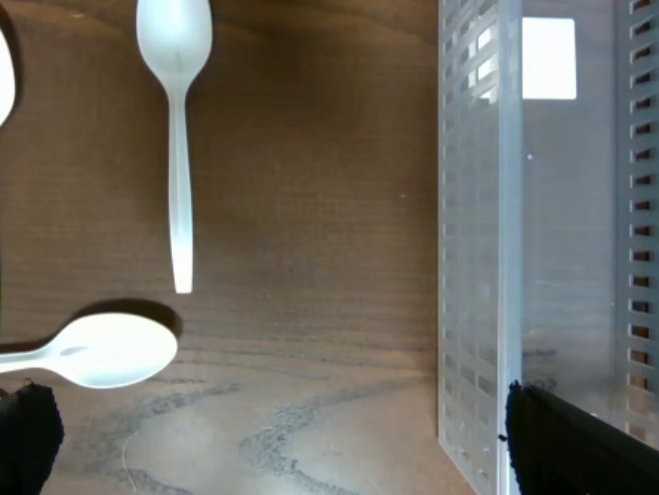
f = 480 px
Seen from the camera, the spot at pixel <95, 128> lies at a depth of 233 millimetres.
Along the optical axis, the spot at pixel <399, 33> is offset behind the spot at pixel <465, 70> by 38 millimetres.
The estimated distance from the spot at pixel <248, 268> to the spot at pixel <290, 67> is 109 millimetres.
